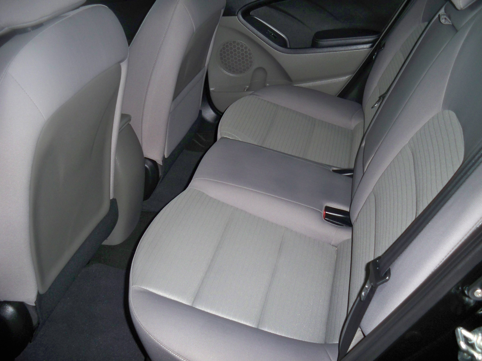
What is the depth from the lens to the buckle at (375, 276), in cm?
87.0
